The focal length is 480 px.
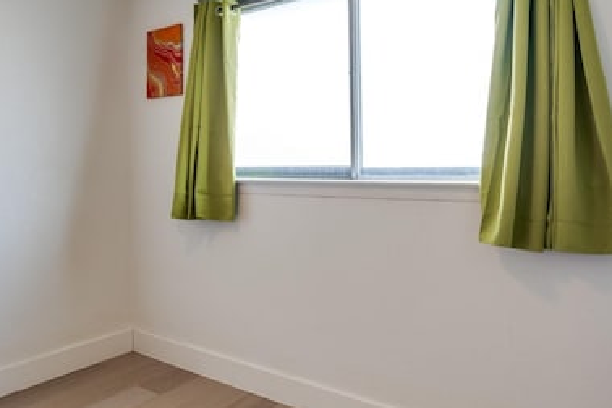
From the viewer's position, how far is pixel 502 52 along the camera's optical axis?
1642 millimetres

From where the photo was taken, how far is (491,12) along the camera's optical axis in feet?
5.84

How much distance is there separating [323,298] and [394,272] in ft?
1.22

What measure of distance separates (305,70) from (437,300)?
1200 mm

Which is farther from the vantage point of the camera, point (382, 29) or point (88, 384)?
point (88, 384)

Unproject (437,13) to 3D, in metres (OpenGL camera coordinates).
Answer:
(0.52, 0.76, -1.90)

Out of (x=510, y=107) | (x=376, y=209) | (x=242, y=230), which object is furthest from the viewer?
(x=242, y=230)

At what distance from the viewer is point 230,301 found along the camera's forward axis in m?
2.48

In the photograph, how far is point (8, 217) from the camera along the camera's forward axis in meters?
2.34

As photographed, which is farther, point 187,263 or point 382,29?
point 187,263

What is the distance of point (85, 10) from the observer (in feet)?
8.56

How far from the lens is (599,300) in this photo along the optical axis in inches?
62.2

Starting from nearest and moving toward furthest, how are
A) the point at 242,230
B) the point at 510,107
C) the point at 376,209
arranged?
the point at 510,107
the point at 376,209
the point at 242,230

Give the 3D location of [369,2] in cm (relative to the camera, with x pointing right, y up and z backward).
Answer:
(28, 88, -206)

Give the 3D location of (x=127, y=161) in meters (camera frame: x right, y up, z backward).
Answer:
(-1.10, 0.27, -2.89)

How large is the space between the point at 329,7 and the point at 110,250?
1.86 m

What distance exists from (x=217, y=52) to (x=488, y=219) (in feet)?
5.03

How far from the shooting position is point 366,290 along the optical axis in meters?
2.02

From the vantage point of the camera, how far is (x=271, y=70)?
241cm

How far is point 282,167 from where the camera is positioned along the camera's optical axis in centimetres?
237

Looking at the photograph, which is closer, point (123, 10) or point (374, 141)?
point (374, 141)

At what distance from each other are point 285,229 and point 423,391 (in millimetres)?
879

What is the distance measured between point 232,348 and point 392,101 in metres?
1.46
